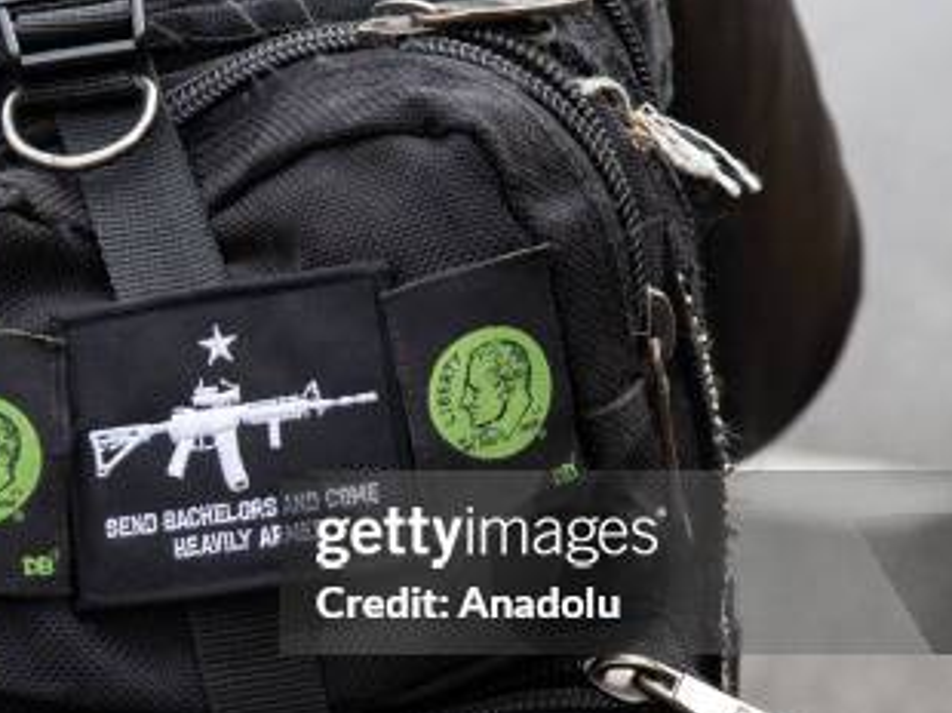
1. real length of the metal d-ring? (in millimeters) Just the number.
33
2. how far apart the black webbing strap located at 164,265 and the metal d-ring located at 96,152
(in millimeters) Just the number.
30
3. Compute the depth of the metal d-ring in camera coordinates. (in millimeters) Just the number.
920
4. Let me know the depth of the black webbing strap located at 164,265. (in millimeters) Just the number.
913
